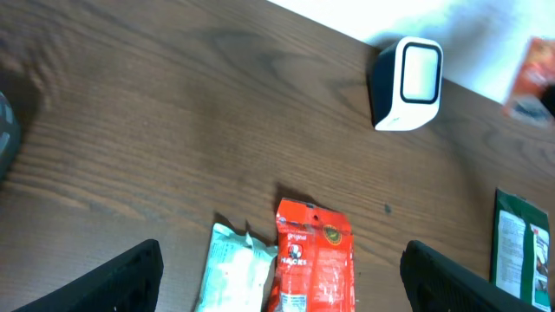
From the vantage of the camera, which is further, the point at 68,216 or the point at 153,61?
the point at 153,61

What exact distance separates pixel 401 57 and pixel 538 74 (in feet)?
0.53

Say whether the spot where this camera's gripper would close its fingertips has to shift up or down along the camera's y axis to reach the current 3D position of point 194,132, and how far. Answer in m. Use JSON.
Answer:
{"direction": "up", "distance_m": 0.065}

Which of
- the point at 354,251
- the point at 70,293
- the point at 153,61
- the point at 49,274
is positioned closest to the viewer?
the point at 70,293

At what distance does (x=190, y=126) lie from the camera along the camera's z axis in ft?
1.18

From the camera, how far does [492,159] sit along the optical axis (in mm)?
532

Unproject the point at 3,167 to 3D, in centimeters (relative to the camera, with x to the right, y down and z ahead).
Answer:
(-27.3, 1.1, 27.5)

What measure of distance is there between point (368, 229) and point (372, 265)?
0.05 metres

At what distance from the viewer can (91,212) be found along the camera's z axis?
0.30 meters

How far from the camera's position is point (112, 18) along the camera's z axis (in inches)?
13.87

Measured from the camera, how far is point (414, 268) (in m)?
0.09

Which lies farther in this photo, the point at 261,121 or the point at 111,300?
the point at 261,121

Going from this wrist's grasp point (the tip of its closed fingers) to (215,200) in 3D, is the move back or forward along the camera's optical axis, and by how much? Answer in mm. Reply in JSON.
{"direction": "forward", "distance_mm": 255}

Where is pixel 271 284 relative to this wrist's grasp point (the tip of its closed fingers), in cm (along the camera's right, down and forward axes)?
(-0.8, 11.5, 22.9)

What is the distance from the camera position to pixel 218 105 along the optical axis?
0.38 metres

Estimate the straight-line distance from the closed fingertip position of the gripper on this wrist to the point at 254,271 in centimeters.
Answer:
24.4

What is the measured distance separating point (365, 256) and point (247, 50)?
0.34 meters

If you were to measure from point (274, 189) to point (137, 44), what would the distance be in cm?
25.7

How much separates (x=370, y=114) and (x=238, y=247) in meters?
0.29

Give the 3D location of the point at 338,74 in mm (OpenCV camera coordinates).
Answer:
(94, -131, 451)

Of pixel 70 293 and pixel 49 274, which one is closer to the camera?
pixel 70 293

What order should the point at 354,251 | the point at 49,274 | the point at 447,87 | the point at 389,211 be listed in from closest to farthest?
the point at 49,274
the point at 354,251
the point at 389,211
the point at 447,87

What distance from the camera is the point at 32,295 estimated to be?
0.28 m

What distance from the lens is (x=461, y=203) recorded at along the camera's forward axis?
48.4 centimetres

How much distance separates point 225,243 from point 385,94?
0.996 feet

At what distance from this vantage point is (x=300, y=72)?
1.404ft

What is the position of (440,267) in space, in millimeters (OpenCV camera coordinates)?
(42, 29, 74)
